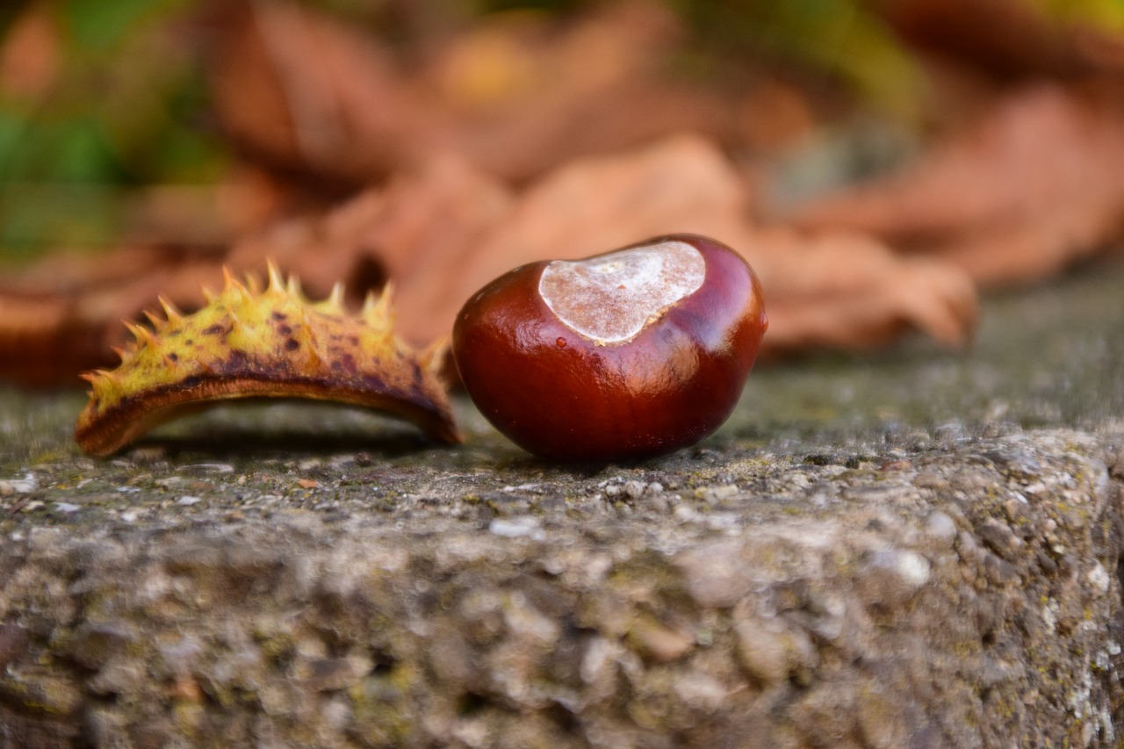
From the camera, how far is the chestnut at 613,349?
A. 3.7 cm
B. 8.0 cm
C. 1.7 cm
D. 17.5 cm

D.

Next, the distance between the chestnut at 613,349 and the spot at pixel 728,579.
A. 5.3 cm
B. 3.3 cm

B.

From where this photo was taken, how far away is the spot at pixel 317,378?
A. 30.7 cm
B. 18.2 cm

B.

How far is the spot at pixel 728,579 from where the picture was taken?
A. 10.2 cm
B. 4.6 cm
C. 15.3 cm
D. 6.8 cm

C.

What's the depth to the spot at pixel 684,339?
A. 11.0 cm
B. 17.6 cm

B.

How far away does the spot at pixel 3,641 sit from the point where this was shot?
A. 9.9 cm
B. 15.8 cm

B.

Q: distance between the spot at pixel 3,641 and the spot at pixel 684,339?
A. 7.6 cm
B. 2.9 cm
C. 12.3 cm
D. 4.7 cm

A.

